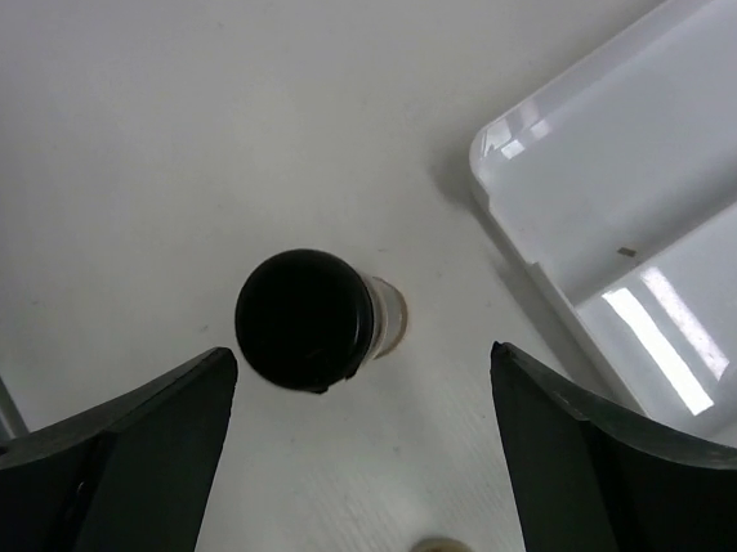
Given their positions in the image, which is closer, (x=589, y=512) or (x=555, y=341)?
(x=589, y=512)

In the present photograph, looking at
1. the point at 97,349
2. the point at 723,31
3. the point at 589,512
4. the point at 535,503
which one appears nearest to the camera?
the point at 589,512

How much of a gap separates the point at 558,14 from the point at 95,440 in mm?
255

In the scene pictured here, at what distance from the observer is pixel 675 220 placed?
221 millimetres

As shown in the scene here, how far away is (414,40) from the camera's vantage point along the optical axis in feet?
0.826

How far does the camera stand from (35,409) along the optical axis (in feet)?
0.907

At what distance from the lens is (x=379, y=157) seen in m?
0.251

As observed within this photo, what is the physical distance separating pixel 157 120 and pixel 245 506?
20.6 centimetres

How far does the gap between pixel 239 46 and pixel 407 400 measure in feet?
0.660

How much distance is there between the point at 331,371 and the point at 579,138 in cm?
16.7

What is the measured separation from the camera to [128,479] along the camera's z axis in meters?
0.087

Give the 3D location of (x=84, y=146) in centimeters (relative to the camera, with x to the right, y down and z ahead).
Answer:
(-15.6, -7.2, 28.3)

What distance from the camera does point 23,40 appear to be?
0.970 feet

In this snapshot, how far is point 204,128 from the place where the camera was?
10.62 inches

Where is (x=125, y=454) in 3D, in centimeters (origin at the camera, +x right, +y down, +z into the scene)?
(-4.1, 3.0, 8.6)

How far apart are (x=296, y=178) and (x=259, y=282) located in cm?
12.3

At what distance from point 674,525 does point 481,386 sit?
18.1 cm

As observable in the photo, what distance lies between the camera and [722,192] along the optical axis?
0.714ft

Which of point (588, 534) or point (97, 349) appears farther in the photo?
point (97, 349)

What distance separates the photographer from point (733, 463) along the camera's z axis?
59 millimetres

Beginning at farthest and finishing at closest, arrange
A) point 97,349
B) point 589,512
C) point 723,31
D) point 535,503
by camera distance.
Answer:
point 97,349 > point 723,31 > point 535,503 > point 589,512

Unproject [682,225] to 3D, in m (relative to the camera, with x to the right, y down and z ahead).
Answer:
(0.138, -0.022, 0.220)

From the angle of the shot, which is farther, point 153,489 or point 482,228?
point 482,228
